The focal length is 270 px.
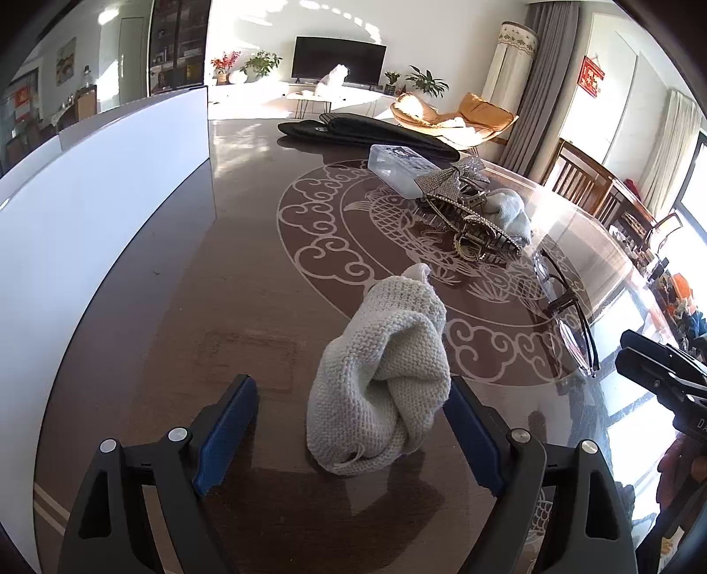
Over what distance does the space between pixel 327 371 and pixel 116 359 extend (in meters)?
0.131

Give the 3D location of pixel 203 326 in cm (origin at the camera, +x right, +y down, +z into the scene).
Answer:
(-8.1, 1.1, 13.9)

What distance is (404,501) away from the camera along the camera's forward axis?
9.8 centimetres

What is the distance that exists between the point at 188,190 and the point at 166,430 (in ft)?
0.767

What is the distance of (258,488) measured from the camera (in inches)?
3.69

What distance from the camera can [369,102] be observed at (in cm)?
209.3

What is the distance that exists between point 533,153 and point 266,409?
9.177 feet

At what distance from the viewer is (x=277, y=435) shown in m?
0.111

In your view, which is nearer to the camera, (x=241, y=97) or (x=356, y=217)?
(x=356, y=217)

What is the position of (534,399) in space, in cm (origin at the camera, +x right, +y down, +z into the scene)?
(12.4, 6.1, 14.0)

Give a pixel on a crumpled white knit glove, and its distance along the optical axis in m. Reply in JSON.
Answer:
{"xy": [385, 379], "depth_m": 0.093}

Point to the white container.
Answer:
[102,199]

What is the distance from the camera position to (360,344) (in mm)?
82

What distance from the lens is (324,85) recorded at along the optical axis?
1.794m

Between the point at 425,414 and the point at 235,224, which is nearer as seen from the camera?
the point at 425,414

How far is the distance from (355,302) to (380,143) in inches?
12.69

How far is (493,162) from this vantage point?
7.156 feet

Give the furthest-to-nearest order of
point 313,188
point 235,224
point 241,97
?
point 241,97 > point 313,188 > point 235,224

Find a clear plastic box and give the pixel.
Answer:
[397, 171]

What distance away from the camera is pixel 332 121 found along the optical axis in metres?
0.343
